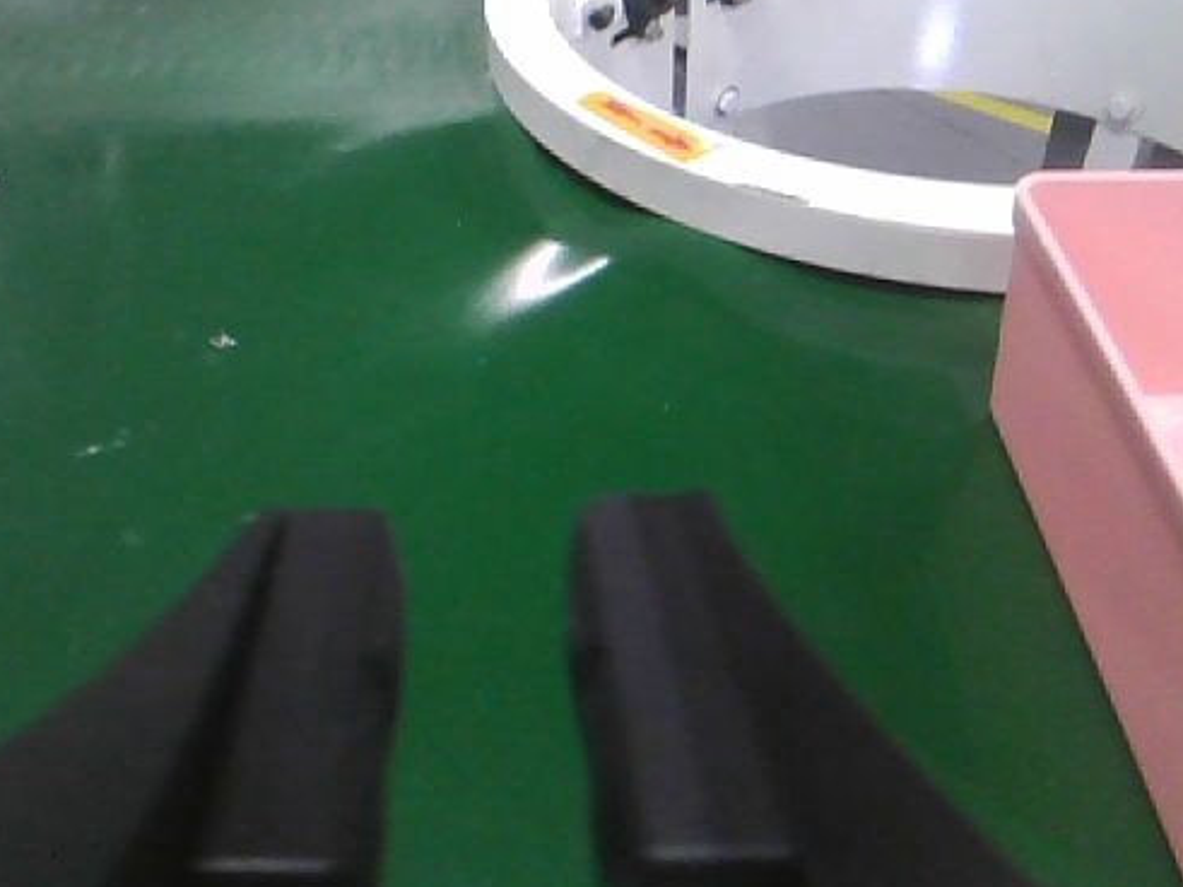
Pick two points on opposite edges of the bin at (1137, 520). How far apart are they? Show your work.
Actual size ≈ 20.2 cm
Endpoints: (1137, 172), (1137, 767)
Apparent size = 767 - 172 = 595 px
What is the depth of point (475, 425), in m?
0.49
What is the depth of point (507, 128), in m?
0.69
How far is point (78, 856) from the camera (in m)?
0.07
